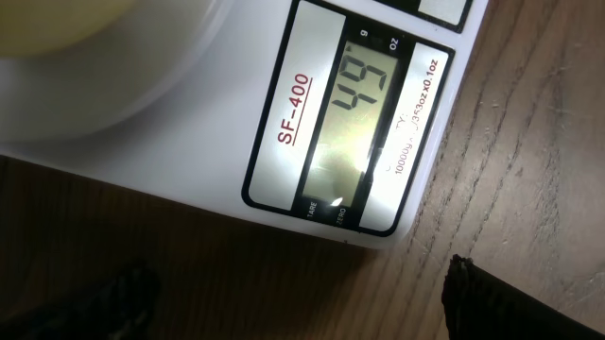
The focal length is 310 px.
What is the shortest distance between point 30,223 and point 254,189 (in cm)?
9.8

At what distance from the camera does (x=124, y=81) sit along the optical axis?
0.083 meters

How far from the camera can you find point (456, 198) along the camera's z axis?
125 mm

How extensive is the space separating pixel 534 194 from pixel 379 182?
7.2 centimetres

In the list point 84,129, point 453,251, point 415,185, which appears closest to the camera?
point 84,129

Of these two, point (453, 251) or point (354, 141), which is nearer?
point (354, 141)

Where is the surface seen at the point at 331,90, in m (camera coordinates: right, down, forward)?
(0.009, -0.026, 0.099)

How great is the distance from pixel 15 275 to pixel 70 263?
0.076 ft

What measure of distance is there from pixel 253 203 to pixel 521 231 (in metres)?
0.112

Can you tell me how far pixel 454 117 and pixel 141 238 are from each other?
0.135 metres

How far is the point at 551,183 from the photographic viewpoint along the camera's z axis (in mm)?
125

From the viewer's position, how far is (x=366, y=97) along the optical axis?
10.1cm

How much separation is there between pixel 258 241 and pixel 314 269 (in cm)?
2.6

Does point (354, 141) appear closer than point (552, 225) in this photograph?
Yes

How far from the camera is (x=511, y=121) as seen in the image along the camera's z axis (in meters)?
0.121

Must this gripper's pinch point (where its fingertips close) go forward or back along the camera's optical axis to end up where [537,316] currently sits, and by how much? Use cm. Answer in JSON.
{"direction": "back", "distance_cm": 3.2}

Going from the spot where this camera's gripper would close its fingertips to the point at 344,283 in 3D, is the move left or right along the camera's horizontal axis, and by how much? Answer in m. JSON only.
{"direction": "right", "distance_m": 0.018}

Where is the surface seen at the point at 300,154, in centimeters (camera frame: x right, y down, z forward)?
(-0.1, -0.5, 10.1)

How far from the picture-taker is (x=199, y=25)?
83mm

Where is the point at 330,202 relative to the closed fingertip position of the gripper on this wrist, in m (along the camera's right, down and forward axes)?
(0.010, -0.023, 0.010)

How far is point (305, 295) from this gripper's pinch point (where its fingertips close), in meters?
0.039

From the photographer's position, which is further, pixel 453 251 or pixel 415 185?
pixel 453 251

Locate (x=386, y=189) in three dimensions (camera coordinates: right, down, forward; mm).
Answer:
(29, 6, 107)

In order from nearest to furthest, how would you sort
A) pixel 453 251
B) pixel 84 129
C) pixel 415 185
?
pixel 84 129
pixel 415 185
pixel 453 251

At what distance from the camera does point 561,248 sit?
0.129m

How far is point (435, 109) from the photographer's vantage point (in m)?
0.105

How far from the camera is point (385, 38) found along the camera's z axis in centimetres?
9.9
